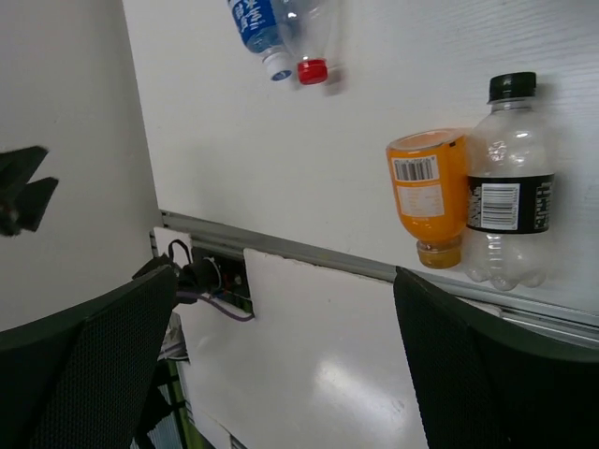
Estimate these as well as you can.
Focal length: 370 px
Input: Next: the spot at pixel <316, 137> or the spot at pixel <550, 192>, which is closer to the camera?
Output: The spot at pixel <550, 192>.
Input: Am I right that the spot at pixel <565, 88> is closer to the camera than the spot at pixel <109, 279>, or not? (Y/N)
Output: Y.
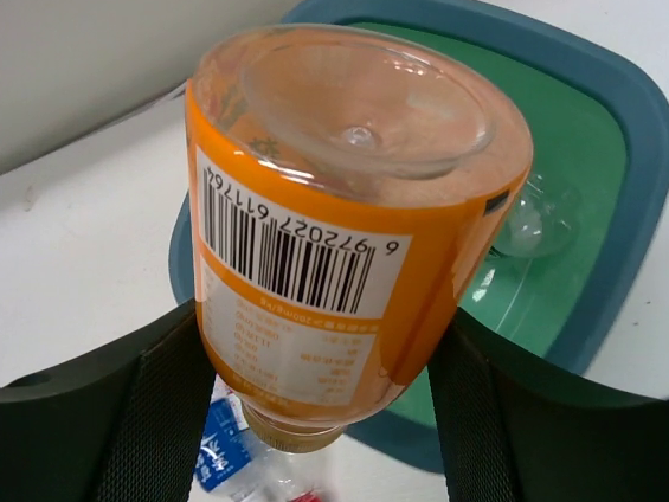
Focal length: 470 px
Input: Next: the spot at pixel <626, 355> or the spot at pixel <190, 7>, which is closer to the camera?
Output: The spot at pixel <626, 355>.
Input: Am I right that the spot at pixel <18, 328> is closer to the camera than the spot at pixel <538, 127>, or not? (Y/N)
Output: N.
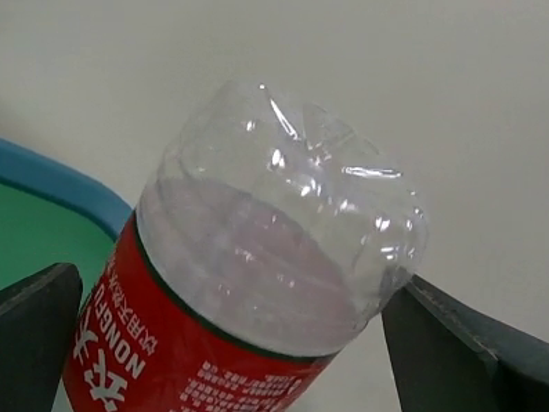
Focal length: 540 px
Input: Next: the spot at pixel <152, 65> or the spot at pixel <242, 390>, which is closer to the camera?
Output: The spot at pixel <242, 390>.
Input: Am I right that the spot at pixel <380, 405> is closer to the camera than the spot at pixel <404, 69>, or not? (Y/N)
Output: N.
